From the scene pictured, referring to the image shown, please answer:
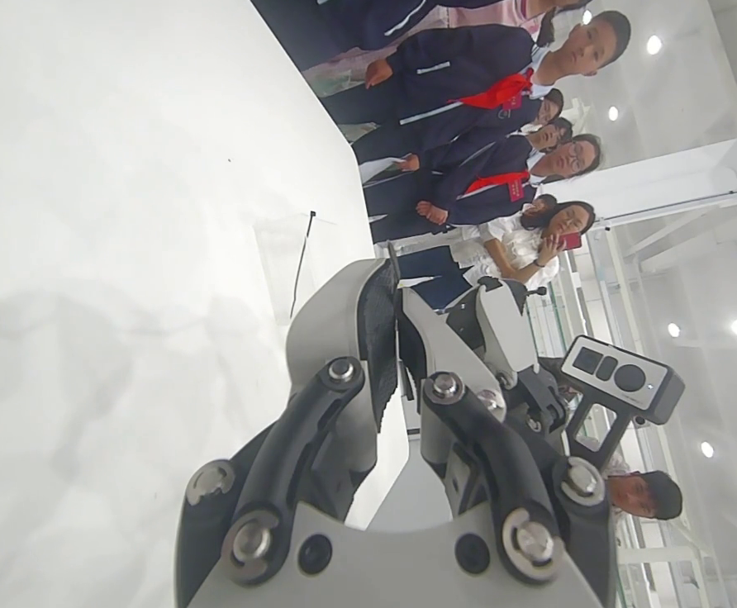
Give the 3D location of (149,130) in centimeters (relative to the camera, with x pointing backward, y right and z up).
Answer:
(-22.0, -13.4, 10.8)

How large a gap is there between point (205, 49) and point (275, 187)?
0.135 meters

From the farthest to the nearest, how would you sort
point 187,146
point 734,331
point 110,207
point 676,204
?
point 734,331, point 676,204, point 187,146, point 110,207

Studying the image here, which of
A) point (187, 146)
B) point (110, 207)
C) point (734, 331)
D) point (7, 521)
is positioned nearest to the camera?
point (7, 521)

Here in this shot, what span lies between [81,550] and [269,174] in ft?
1.026

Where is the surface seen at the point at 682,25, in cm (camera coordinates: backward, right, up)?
(-241.2, 234.5, 208.4)

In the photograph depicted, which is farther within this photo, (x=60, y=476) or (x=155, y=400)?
(x=155, y=400)

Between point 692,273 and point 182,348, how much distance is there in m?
4.001

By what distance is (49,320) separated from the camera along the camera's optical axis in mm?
160

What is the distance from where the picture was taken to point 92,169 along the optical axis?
0.181 meters

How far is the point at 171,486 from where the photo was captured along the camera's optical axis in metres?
0.215

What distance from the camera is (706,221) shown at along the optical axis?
109.00 inches

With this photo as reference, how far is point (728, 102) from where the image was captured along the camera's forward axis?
2.281 m

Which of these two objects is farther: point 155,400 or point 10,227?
point 155,400

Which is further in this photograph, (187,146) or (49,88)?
(187,146)

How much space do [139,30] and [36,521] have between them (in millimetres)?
260

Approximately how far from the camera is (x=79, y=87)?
0.177 m

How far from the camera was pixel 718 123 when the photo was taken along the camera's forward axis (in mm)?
2384

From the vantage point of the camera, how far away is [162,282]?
0.221 meters

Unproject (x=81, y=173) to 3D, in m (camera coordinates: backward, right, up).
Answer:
(-0.176, -0.137, 0.064)

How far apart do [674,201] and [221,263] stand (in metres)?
2.835

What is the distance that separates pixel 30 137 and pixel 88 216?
0.038 metres

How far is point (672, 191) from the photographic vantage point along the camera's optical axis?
7.076 ft
